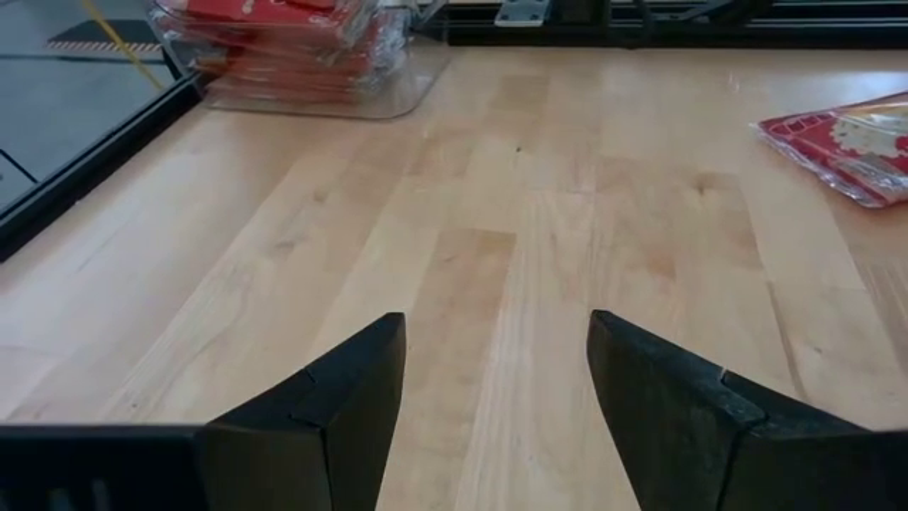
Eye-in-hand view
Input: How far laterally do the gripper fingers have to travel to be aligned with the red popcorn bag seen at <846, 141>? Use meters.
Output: Right: 0.25 meters.
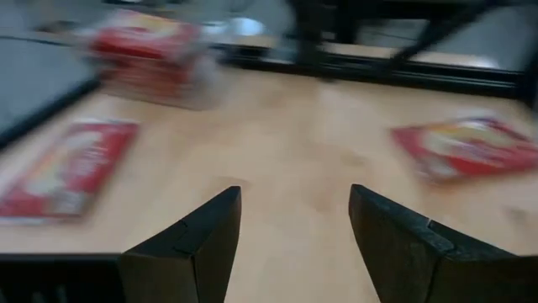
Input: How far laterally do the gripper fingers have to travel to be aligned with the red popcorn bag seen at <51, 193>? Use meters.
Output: Left: 0.27 meters.
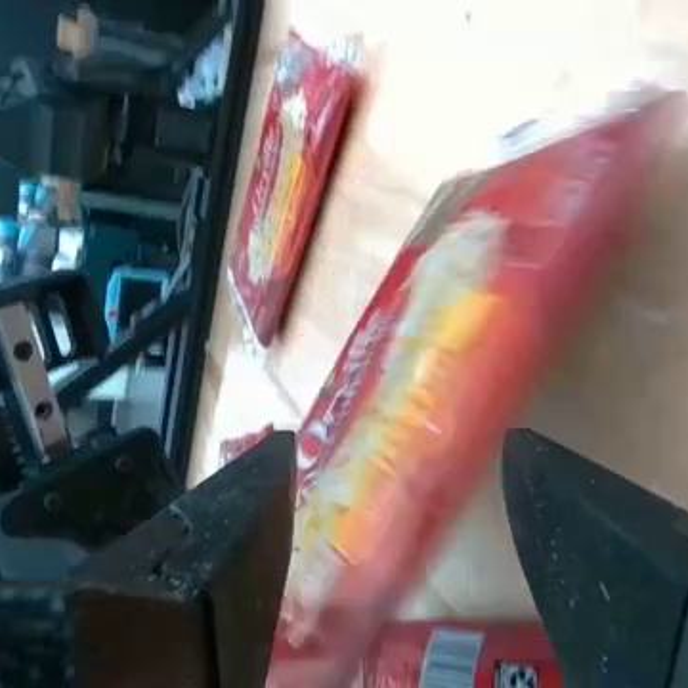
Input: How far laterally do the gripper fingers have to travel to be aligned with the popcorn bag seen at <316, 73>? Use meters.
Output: Left: 0.02 meters.
